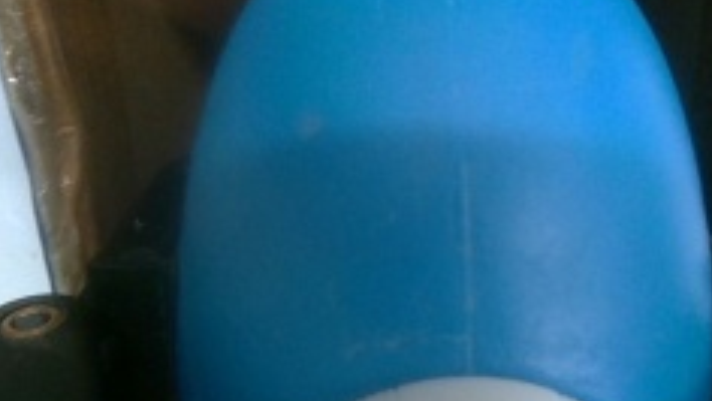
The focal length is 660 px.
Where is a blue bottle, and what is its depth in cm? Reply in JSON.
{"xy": [445, 212], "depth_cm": 6.7}
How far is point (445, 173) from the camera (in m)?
0.067
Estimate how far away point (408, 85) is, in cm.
7.0
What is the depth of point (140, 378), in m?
0.079
